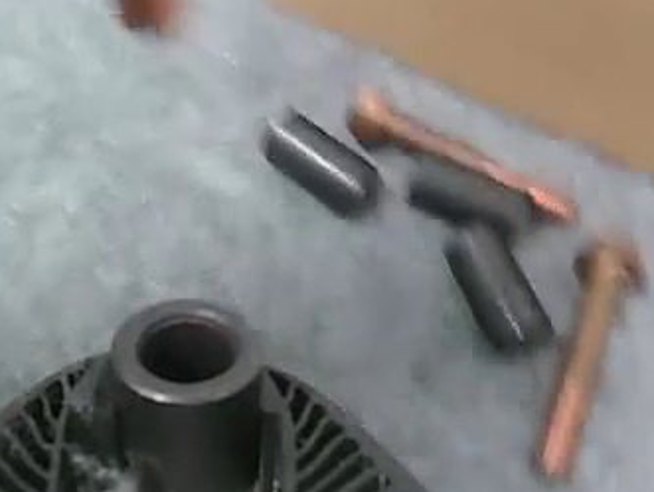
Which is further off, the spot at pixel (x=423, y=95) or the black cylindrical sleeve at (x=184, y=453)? The spot at pixel (x=423, y=95)
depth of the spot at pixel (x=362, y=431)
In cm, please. 11.2 centimetres
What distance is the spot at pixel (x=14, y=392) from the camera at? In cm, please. 23.5 centimetres
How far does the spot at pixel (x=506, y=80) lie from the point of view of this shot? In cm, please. 29.3 centimetres
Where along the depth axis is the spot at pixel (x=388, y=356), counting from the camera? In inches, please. 10.2 inches
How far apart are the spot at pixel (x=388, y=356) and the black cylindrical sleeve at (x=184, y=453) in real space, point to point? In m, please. 0.148 metres
